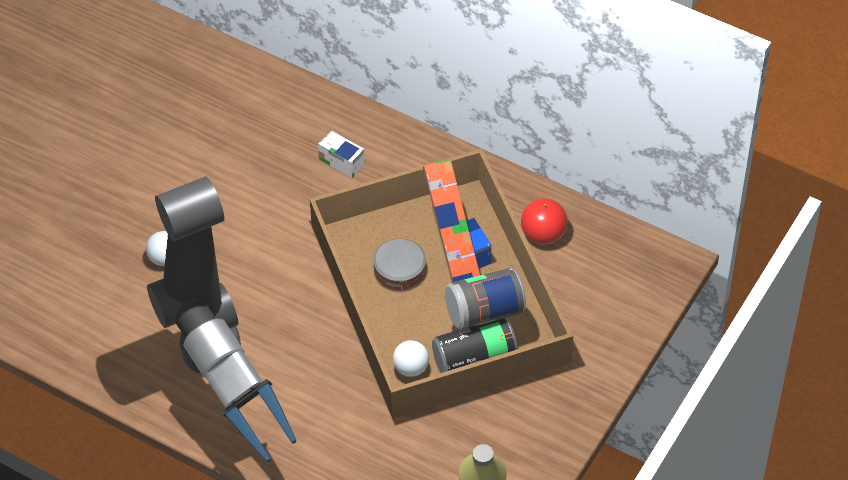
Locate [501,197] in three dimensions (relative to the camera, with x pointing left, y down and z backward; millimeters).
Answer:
(-126, -69, -3707)

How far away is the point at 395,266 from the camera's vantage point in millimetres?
3672

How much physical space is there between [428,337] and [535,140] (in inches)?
16.50

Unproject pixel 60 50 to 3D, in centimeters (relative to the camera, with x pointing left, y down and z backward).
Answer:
(63.9, -33.3, -400.9)

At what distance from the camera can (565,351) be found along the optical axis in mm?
3570

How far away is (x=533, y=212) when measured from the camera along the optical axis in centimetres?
369.9

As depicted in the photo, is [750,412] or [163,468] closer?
[750,412]

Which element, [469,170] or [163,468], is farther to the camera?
[163,468]

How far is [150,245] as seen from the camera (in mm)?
3690

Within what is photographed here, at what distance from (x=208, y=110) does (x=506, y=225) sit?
0.578 m

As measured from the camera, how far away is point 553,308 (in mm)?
3585

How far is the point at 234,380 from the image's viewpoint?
3.411 m

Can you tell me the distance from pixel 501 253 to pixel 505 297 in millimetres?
204

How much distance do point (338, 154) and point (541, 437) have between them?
24.46 inches

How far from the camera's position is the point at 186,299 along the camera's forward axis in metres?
3.453

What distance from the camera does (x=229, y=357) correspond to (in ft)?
11.228
